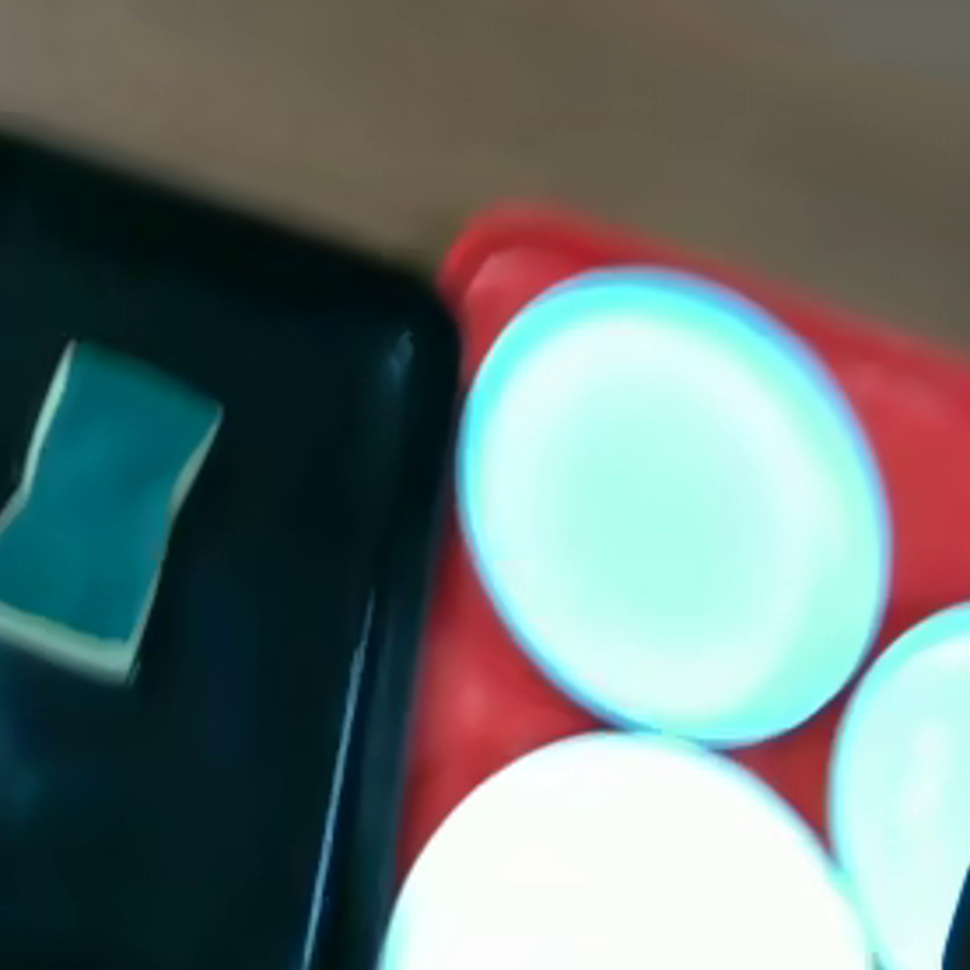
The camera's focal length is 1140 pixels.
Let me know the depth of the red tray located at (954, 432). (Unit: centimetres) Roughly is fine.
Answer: 52 cm
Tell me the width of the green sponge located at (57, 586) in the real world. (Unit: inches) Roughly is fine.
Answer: 2 in
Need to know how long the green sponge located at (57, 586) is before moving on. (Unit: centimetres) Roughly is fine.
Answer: 10 cm
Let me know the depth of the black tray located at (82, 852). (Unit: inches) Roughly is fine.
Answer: 13 in
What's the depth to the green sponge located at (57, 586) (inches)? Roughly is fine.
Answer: 13 in
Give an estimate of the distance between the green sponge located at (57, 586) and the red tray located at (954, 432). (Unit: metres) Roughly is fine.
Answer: 0.41 m
